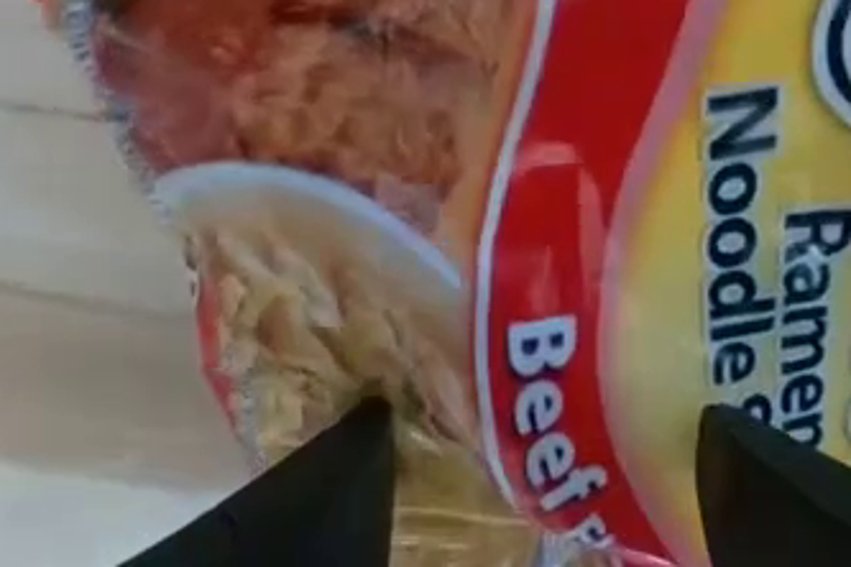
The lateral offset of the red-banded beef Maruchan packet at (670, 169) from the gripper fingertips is 0.012 meters right.
